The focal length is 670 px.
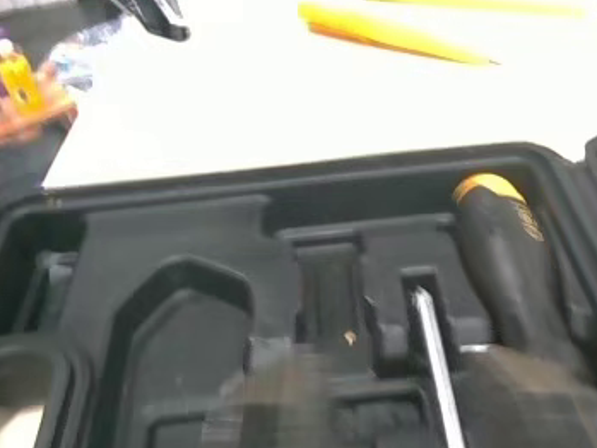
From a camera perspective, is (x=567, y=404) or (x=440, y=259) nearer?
(x=567, y=404)

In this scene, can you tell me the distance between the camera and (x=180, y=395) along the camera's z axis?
181mm

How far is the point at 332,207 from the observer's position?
0.229 metres

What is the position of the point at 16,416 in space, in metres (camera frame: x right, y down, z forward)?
(-0.078, 0.053, 0.186)

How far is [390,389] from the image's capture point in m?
0.173

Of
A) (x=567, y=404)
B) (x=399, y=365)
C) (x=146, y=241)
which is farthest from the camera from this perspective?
(x=146, y=241)

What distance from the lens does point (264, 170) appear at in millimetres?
234

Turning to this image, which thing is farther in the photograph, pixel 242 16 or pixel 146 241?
pixel 242 16

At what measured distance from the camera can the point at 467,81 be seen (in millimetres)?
322

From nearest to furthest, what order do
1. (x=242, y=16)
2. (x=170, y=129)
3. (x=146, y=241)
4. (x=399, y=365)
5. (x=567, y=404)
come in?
(x=567, y=404) < (x=399, y=365) < (x=146, y=241) < (x=170, y=129) < (x=242, y=16)

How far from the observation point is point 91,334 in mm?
189

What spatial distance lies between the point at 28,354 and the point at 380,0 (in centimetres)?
30.9

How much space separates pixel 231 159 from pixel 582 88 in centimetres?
16.3

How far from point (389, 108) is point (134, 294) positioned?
15.8 centimetres

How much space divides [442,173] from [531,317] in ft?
0.228

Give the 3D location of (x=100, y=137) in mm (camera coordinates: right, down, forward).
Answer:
(-89, -39, 318)

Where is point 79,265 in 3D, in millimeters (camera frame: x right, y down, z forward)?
(-67, 13, 212)

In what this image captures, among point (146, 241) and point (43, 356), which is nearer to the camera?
point (43, 356)

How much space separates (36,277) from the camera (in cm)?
22.5

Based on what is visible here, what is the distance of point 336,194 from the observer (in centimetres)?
22.8

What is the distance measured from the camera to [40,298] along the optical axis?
221mm

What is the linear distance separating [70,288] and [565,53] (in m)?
0.262

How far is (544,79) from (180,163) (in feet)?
0.566
